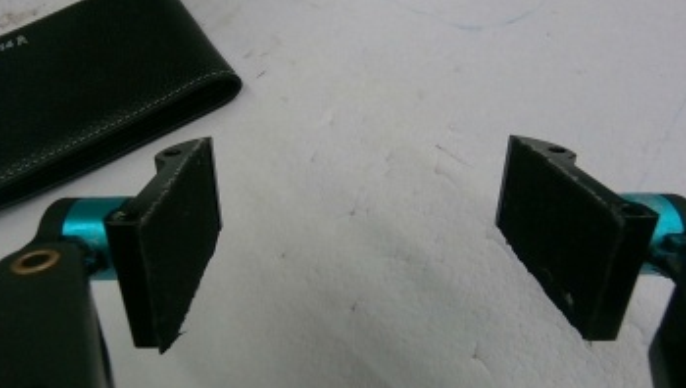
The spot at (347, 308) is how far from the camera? 13.2 cm
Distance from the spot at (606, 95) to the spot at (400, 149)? 8.6 cm
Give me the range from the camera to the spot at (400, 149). 16.3 cm
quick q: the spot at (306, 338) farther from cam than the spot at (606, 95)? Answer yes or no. no
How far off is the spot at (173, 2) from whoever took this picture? 19.6 cm
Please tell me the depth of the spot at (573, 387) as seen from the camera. 11.9 cm
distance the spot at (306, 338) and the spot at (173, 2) 16.5 cm
